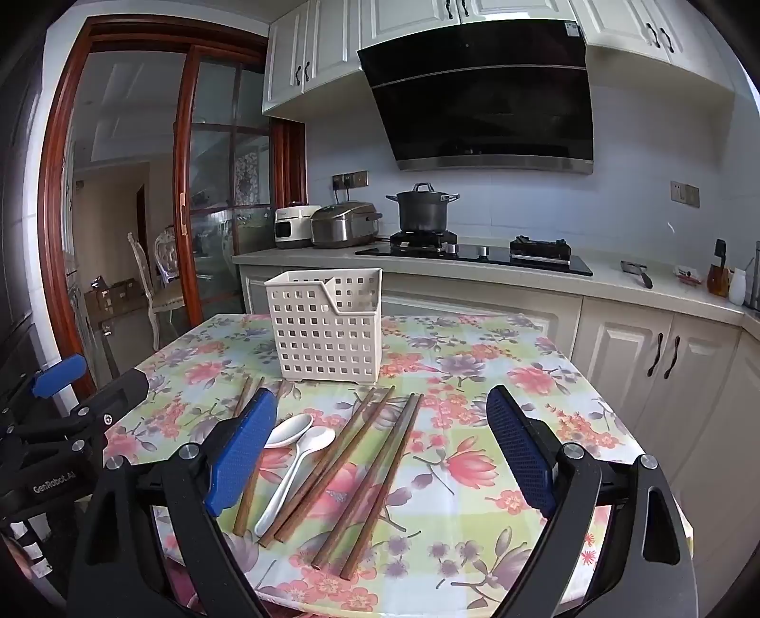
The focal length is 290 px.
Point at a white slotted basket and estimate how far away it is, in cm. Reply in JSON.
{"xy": [326, 314], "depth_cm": 36.9}
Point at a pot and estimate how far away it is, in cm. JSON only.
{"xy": [421, 209], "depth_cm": 103.8}
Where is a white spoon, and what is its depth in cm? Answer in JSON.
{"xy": [315, 439], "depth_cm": 27.1}
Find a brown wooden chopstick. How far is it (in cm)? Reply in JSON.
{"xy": [299, 514], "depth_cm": 19.7}
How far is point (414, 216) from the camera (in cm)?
105.5
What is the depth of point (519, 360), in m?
0.454
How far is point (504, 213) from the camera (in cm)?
119.8
